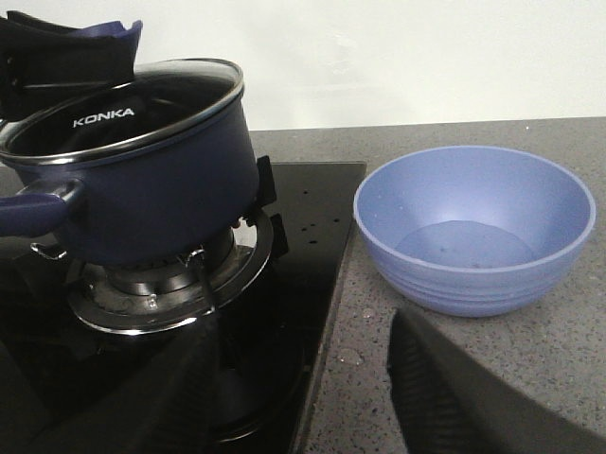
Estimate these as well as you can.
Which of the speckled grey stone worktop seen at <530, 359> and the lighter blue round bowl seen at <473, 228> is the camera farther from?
The lighter blue round bowl
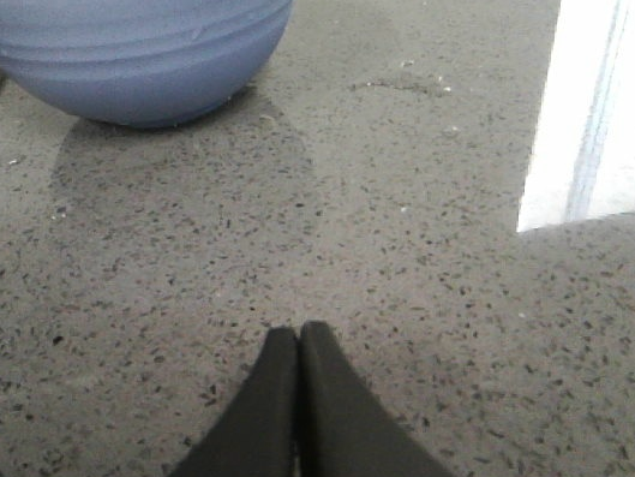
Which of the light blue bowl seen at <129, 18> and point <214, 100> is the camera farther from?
Point <214, 100>
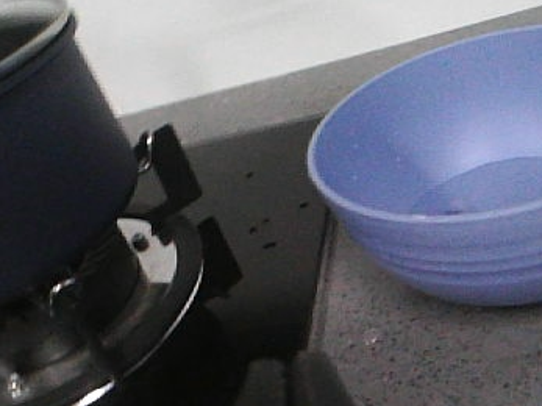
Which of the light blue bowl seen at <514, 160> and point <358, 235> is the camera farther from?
The light blue bowl seen at <514, 160>
